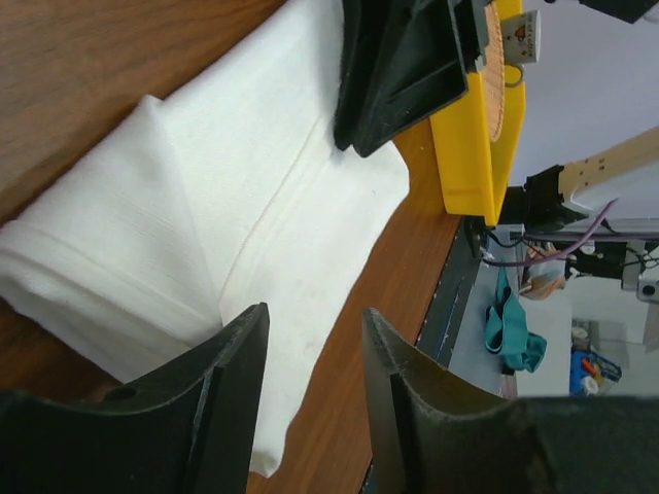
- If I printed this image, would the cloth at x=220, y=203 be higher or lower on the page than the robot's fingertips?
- higher
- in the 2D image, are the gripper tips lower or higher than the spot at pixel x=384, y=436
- higher
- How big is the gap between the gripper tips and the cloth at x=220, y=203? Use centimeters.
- 6.8 centimeters
